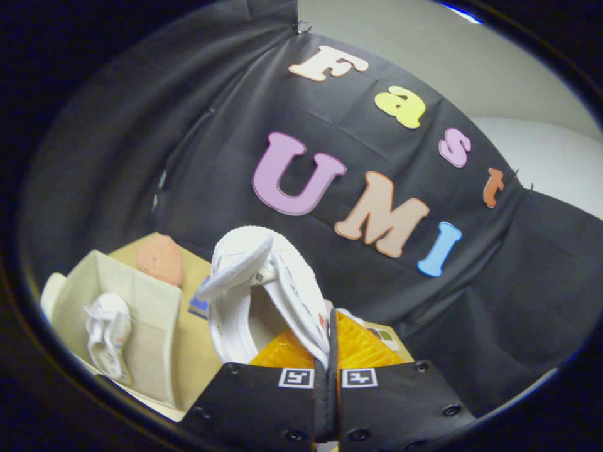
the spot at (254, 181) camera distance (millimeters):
756
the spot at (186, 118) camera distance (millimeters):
601
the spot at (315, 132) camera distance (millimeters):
726
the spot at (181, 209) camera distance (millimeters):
752
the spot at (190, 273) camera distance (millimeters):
595
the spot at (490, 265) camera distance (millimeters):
800
